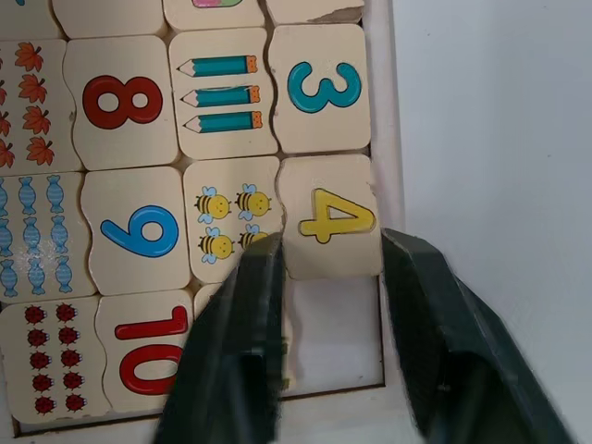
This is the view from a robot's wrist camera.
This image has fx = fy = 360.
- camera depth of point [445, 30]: 10.8 cm
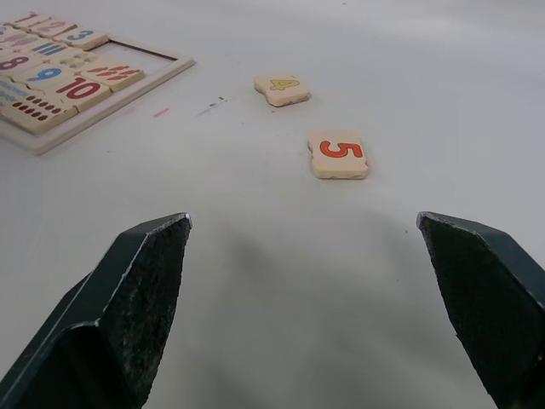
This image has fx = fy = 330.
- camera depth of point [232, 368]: 10.1 cm
